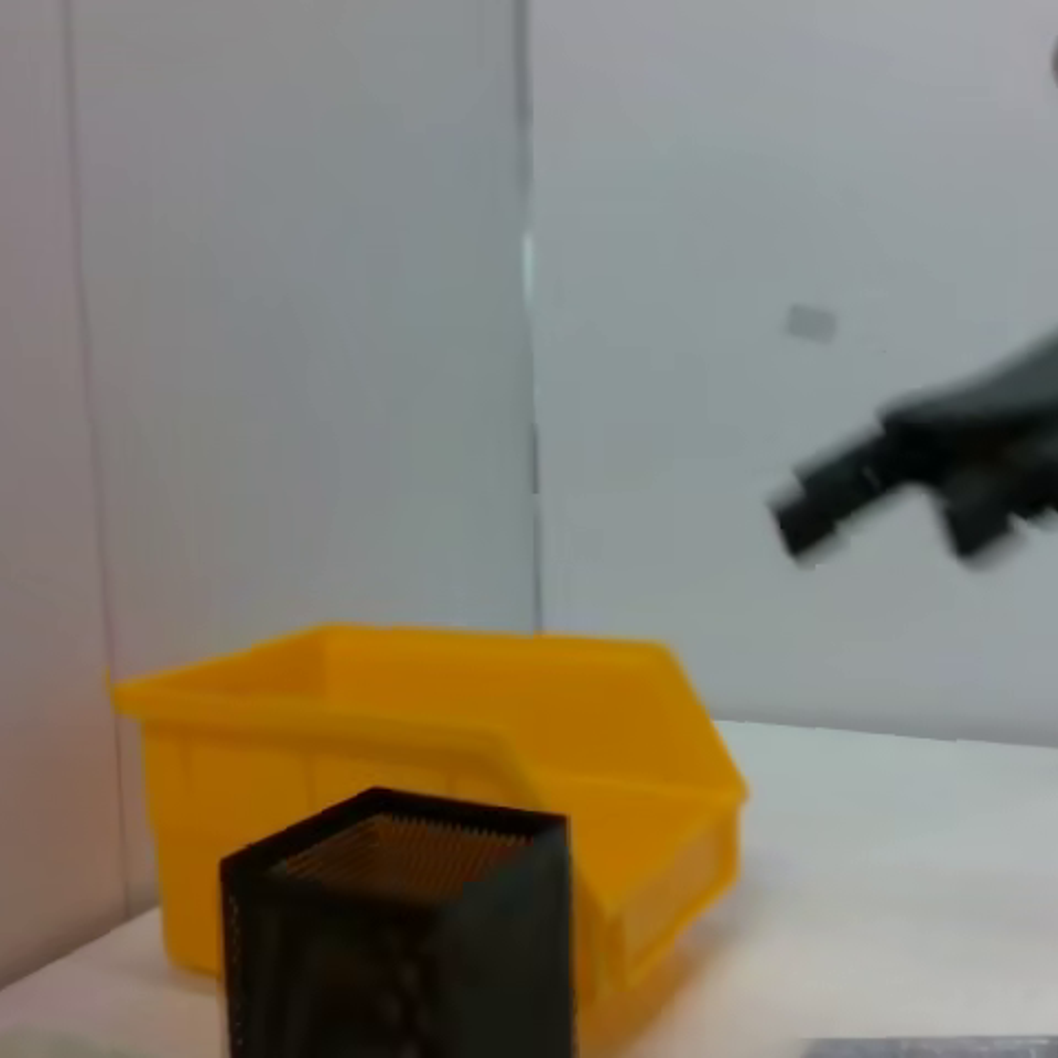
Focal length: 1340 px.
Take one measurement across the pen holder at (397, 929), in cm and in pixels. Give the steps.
Actual size: about 9.7 cm
Edge pixels: (221, 923), (569, 923)
Size in the image = 569 - 221 = 348 px
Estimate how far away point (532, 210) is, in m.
0.941
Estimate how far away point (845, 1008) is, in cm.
49.9
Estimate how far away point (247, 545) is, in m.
0.699
